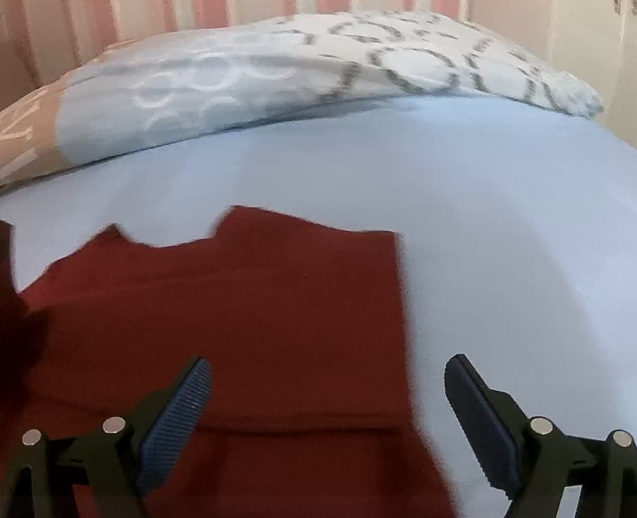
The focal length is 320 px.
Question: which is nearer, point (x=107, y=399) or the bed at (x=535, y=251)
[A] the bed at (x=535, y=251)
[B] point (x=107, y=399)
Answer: [B]

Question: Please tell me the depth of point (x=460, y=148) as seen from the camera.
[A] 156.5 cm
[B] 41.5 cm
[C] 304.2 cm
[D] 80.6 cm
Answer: [B]

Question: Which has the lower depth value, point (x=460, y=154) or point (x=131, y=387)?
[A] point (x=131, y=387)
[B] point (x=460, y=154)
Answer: [A]

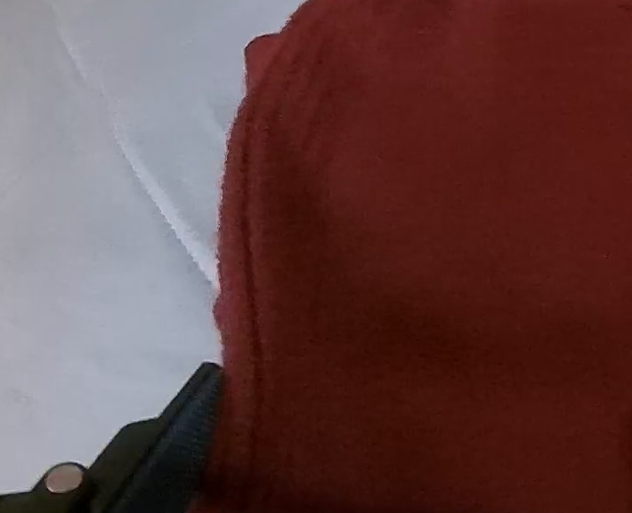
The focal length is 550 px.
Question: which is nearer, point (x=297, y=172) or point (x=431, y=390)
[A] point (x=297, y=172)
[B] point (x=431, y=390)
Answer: [B]

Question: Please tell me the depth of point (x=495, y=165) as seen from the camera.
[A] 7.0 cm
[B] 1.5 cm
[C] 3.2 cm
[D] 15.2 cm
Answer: [D]

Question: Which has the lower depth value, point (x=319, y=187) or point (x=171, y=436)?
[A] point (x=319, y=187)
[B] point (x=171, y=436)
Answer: [B]

